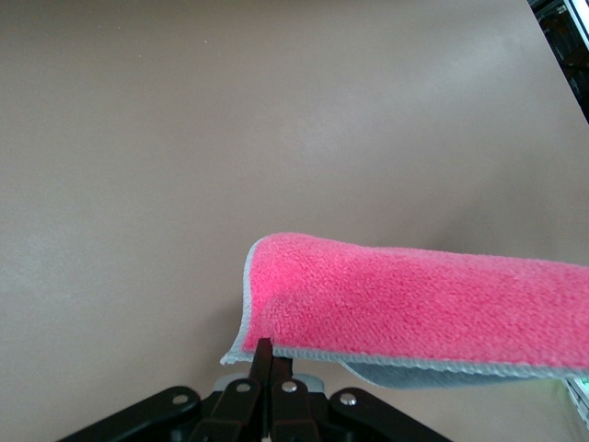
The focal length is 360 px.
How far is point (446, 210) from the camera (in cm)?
64.4
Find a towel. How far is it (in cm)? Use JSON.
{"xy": [411, 318], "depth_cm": 16.9}
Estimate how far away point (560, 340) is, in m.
0.162
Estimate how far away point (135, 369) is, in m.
0.349
